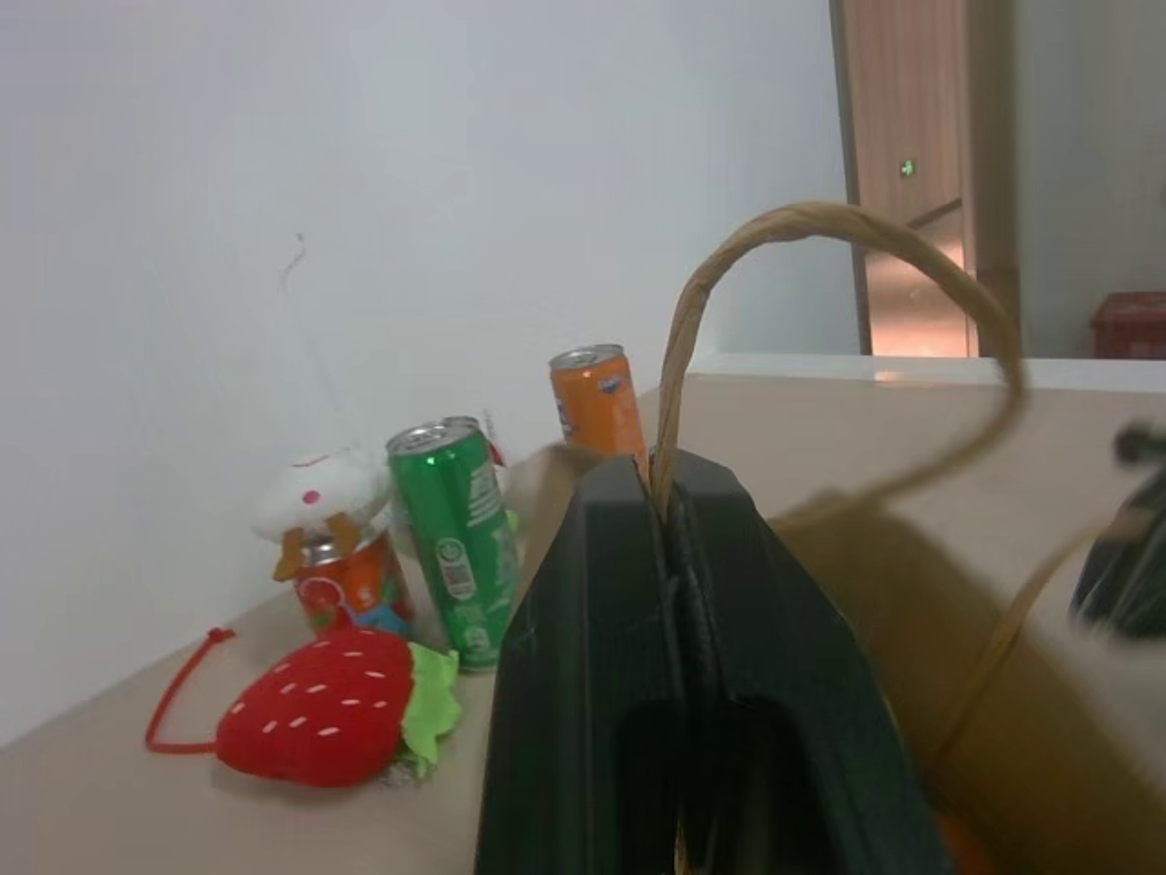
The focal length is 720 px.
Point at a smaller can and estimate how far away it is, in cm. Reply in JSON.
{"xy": [357, 587], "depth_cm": 42.3}
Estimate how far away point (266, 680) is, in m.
0.373
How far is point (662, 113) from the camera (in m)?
0.845
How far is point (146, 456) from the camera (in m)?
0.496
